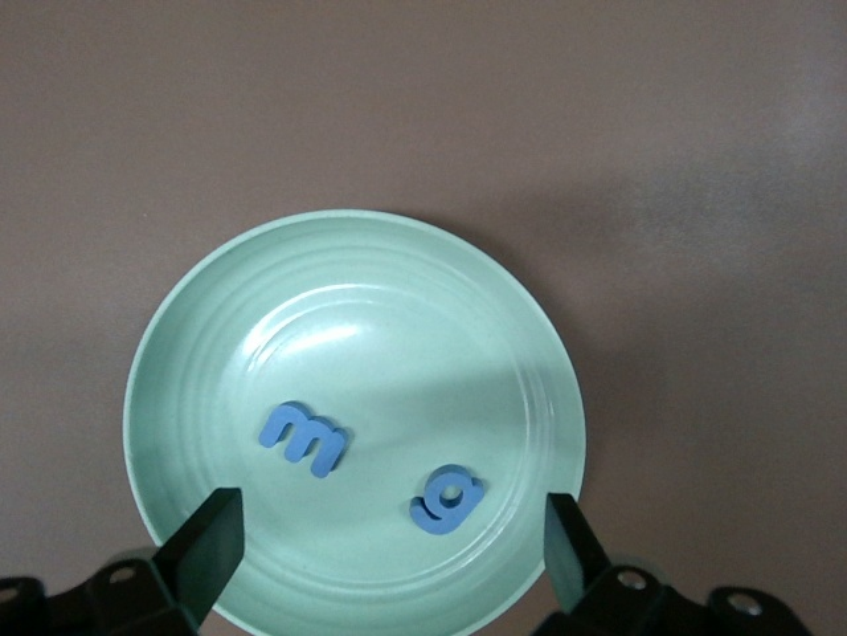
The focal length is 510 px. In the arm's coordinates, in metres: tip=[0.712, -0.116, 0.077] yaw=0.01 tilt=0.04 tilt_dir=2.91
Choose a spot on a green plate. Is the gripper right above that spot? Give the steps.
Green plate: pixel (372, 318)
Going straight down, the gripper lands at: (412, 443)
Gap right in the picture ≈ -0.016 m
Gap up in the picture ≈ 0.059 m
Picture right, in the arm's axes = (cos(yaw), sin(yaw)) = (cos(0.01), sin(0.01)) = (1.000, 0.010)
Picture up, in the arm's axes = (-sin(yaw), cos(yaw)) = (-0.010, 1.000)
Move = gap right · picture right + gap up · picture up = -0.016 · (1.000, 0.010) + 0.059 · (-0.010, 1.000) = (-0.017, 0.059) m
Target = tip + move = (0.712, -0.116) + (-0.017, 0.059) = (0.695, -0.057) m
Length of the move = √((-0.017)² + 0.059²) = 0.061 m
Lined up (within 0.02 m)? 0.061 ≥ 0.02, so no
